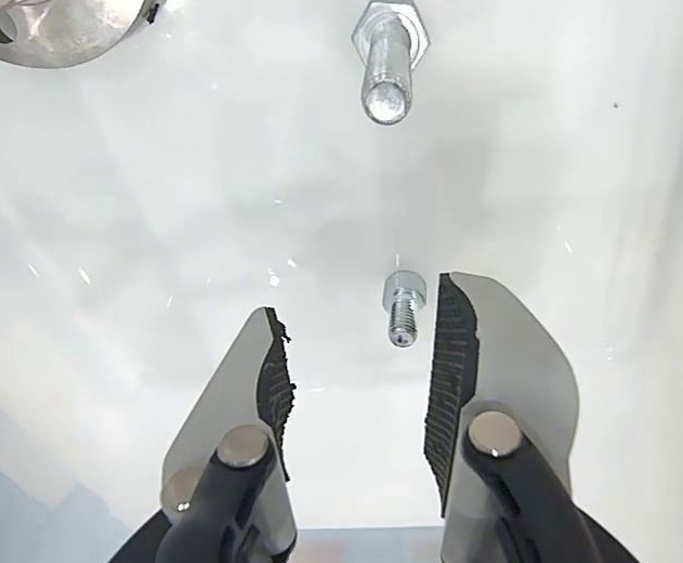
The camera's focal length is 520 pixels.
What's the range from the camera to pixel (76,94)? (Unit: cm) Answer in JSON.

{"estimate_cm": 12.7}

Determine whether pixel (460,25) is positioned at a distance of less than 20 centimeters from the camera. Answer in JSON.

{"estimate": true}

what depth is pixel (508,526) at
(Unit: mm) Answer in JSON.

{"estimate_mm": 72}

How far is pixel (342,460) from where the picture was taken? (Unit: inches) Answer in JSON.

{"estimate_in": 8.4}

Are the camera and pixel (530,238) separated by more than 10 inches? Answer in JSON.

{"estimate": false}

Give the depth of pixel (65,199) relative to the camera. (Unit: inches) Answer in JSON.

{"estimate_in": 5.7}

